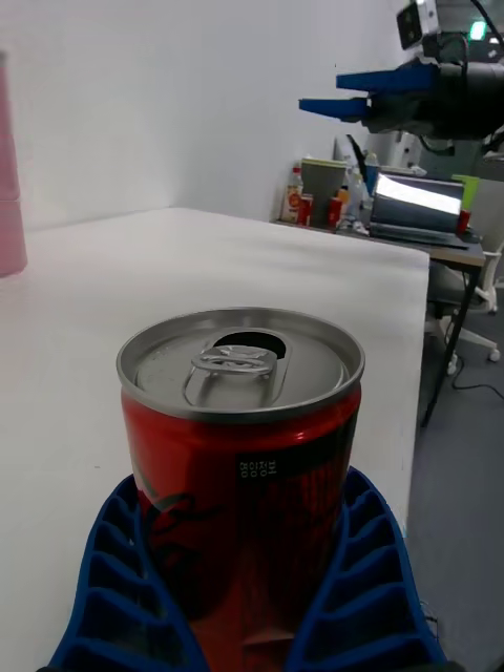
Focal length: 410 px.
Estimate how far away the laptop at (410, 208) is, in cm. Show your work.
Actual size ≈ 34.9 cm
Edge pixels: (373, 203), (459, 215)
Size in the image = √((459 − 373)² + (215 − 203)²) = 87 px
Distance from the camera = focal length × actual size / size in the image = 410 × 34.9 / 87 = 164.5 cm
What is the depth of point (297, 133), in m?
1.632
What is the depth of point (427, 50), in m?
0.487
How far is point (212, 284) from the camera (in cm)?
51.3
